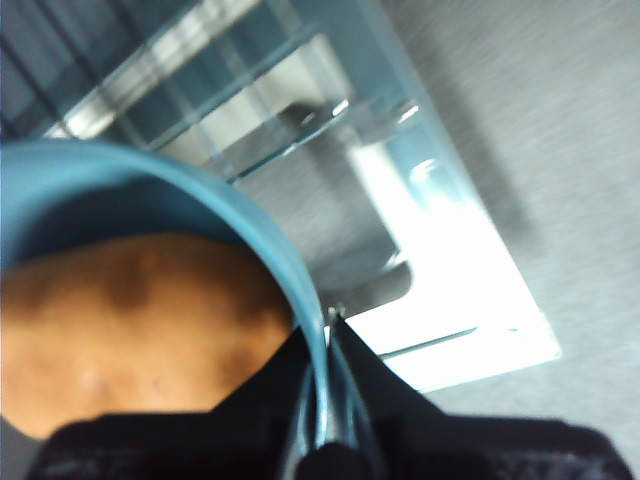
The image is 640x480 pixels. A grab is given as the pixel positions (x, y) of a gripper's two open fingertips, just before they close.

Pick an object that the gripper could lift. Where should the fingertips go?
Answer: [[345, 293], [533, 238]]

